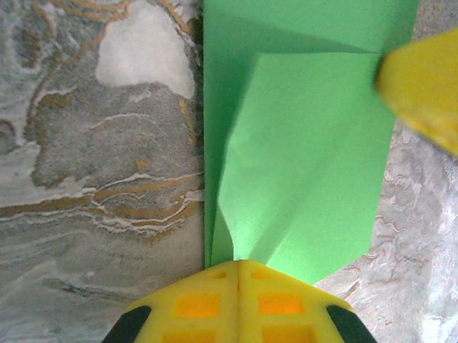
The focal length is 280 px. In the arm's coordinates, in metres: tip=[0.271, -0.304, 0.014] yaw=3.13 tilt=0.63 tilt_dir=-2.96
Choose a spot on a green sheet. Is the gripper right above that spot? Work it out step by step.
Green sheet: at (242, 28)
Where the gripper would land: (234, 275)
Gap right in the image ~ 0.001 m
Gap up in the image ~ 0.074 m
Image right, in the arm's axes = (cos(yaw), sin(yaw)) = (cos(3.13), sin(3.13)) = (-1.000, 0.012)
Image up, in the arm's axes = (-sin(yaw), cos(yaw)) = (-0.012, -1.000)
Move = gap right * image right + gap up * image up = 0.001 * (-1.000, 0.012) + 0.074 * (-0.012, -1.000) = (-0.002, -0.074) m
Goal = tip + move = (0.271, -0.304) + (-0.002, -0.074) = (0.269, -0.378) m
Distance to move = sqrt((-0.002)**2 + (-0.074)**2) = 0.074 m
Lined up (within 0.02 m)? 0.074 >= 0.02, so no
